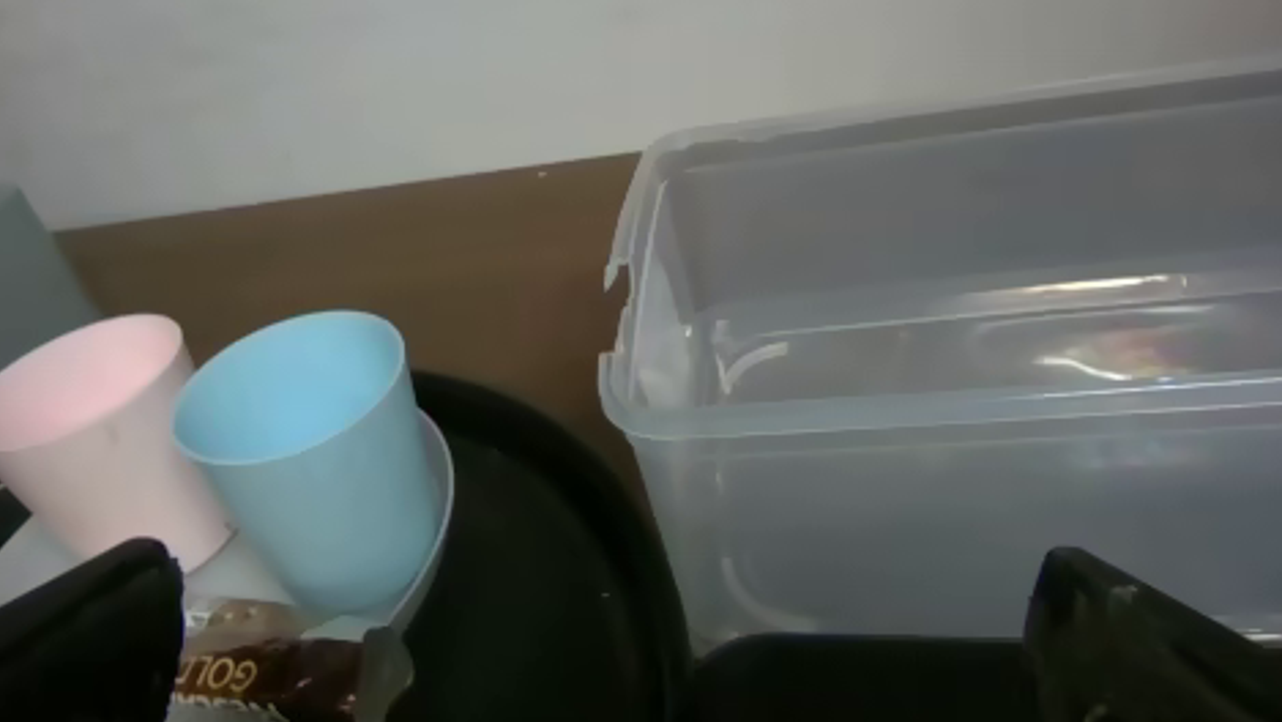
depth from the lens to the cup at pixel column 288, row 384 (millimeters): 313
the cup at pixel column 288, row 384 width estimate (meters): 0.06
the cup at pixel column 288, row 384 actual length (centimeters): 10
